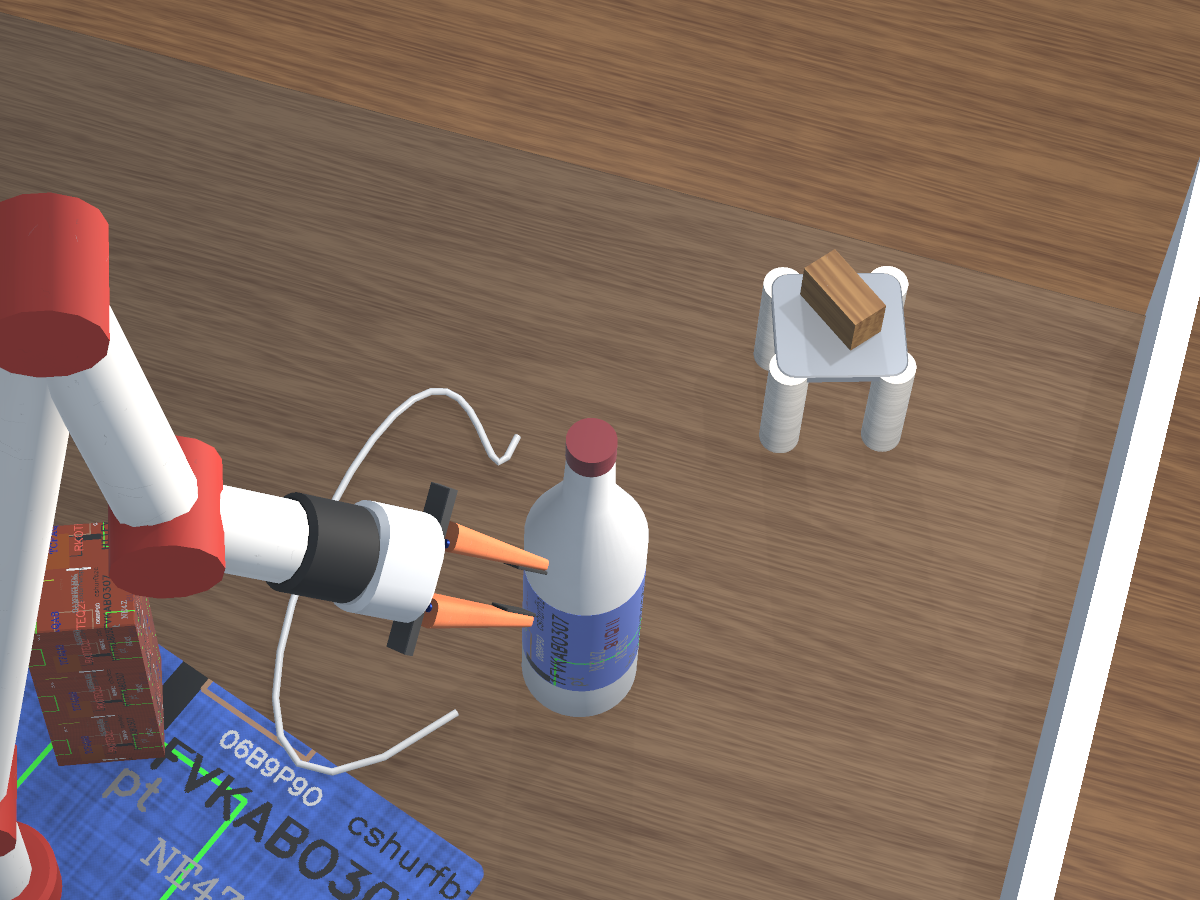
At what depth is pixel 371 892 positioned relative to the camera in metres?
1.979

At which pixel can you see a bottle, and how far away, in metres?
(584, 581), 1.880 metres

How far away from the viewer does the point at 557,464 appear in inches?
84.17

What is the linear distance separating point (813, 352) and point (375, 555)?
583mm

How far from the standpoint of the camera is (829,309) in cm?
207.4

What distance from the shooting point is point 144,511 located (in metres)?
1.476

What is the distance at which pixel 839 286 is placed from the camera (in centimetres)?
206.6

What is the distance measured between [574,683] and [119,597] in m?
0.311

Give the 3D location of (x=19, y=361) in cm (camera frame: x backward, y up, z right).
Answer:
(-136.2, 3.9, -25.3)

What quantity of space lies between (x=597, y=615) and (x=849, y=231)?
1.373m

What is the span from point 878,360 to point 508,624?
512mm

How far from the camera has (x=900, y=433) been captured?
84.32 inches

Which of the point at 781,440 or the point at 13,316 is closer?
the point at 13,316

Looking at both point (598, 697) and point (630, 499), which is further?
point (598, 697)

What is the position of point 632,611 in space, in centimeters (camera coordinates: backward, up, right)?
(-194.3, -10.1, 2.0)

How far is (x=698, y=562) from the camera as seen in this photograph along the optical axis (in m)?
2.104

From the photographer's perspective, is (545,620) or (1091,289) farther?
(1091,289)

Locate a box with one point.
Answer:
(95,656)

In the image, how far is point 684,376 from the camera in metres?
2.175
